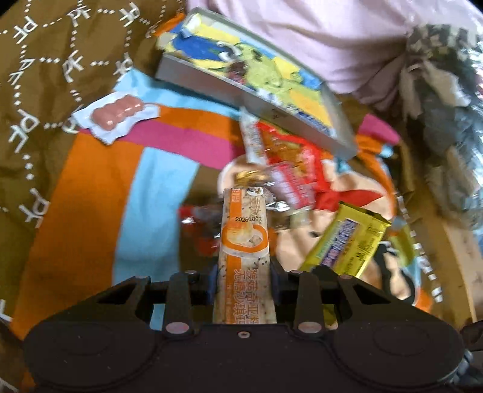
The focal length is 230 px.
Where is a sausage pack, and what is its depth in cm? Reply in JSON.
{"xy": [118, 113], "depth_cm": 19.0}
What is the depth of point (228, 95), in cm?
25.6
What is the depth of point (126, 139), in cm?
19.5
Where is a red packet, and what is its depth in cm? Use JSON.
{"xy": [290, 154], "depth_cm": 30.4}
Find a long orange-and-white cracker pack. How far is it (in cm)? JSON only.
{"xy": [244, 242], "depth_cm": 14.6}
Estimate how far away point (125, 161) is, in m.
0.19
